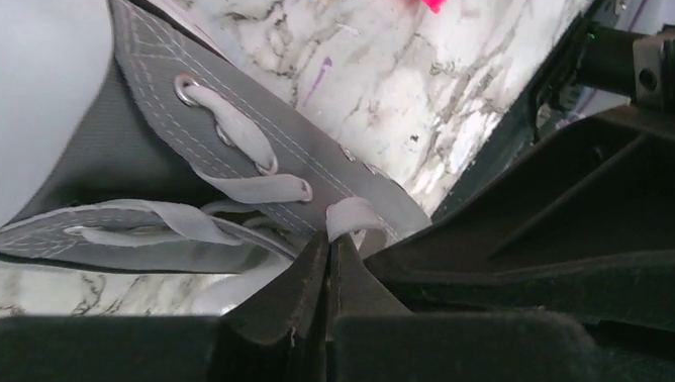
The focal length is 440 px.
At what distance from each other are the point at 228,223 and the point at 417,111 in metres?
0.185

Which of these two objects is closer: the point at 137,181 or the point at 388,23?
the point at 137,181

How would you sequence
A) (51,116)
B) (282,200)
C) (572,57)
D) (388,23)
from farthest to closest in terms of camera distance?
(572,57), (388,23), (282,200), (51,116)

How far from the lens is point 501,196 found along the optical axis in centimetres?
12.2

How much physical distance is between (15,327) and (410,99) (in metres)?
0.262

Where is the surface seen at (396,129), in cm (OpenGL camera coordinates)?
(3.8, 3.9, -27.9)

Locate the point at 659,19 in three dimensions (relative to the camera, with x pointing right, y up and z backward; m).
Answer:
(0.509, 0.271, -0.662)

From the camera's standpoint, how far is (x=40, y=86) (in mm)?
96

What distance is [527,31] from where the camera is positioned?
359 mm

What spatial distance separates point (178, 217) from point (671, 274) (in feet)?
0.375

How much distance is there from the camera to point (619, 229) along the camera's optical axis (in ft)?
0.317

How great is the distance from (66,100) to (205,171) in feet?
0.127

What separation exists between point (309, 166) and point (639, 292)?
0.344 ft

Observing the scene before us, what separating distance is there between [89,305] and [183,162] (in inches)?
3.52

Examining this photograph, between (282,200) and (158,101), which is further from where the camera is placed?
(282,200)

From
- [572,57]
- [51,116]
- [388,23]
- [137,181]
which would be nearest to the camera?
[51,116]

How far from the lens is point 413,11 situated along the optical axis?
243 millimetres

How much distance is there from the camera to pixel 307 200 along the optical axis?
151mm

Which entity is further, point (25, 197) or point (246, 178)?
point (246, 178)

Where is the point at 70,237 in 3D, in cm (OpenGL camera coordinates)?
(-7.3, -1.3, -12.2)

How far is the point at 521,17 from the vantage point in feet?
1.117

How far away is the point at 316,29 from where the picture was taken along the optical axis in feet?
0.654

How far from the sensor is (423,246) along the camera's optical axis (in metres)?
0.121
